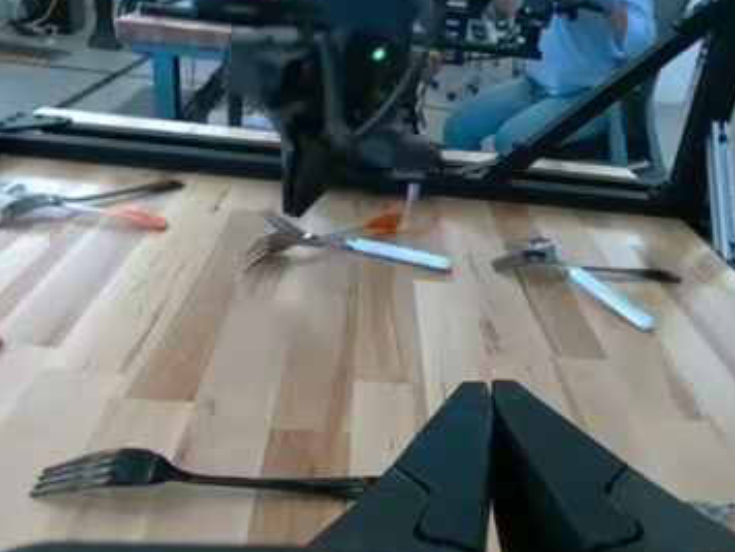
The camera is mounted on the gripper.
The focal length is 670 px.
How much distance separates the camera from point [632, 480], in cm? Maybe 6.8 cm.
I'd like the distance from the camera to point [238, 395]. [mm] It's roughly 392 mm from the lens.
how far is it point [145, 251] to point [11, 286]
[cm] 10.0 cm
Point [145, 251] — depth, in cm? Estimated at 55.1 cm.
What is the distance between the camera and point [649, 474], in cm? About 35.1 cm from the camera.
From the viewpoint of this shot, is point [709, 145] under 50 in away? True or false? true
